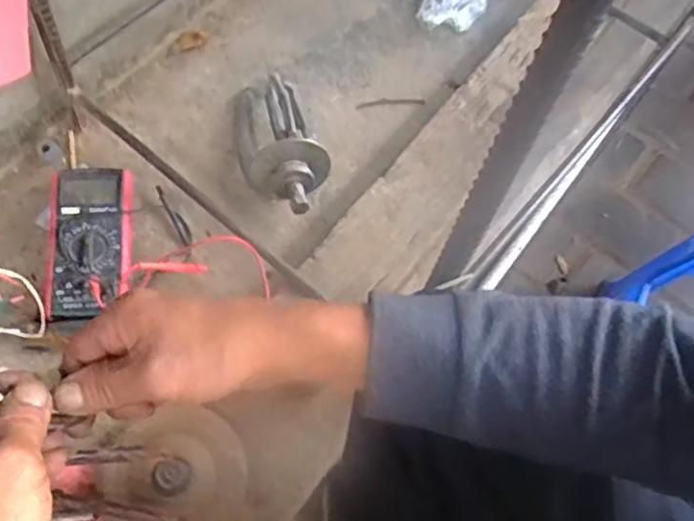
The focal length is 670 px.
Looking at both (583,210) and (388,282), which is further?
(583,210)

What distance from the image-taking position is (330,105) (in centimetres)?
92.3

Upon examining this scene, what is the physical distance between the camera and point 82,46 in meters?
0.80

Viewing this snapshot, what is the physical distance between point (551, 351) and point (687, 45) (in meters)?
1.20

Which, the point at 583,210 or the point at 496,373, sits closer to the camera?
the point at 496,373

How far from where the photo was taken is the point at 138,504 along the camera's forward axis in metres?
0.63

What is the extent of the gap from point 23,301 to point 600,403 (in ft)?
2.08

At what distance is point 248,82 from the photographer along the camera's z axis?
3.051 ft

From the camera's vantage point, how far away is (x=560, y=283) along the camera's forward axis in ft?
3.47

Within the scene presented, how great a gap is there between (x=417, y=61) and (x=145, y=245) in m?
0.48

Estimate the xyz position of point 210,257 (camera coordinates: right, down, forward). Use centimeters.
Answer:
(-16.6, -0.3, 79.9)

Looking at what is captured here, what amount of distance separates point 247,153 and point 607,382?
595 millimetres

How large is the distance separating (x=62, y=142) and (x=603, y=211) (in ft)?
2.76

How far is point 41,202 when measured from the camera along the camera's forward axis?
31.97 inches

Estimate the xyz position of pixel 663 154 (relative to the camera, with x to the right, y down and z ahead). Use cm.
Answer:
(55.2, -18.5, 121.7)

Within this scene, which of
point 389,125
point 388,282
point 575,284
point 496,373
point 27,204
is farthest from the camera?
point 575,284

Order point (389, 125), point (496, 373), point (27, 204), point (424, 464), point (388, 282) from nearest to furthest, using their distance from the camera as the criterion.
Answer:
point (496, 373) → point (424, 464) → point (388, 282) → point (27, 204) → point (389, 125)

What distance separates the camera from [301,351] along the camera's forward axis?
353 mm

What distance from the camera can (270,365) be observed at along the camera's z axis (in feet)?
1.15

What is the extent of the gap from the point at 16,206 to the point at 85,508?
1.267 feet

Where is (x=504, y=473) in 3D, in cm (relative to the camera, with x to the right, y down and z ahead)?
(9.5, 12.9, 41.1)

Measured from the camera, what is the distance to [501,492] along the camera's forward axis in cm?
41.7

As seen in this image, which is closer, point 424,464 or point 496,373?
point 496,373
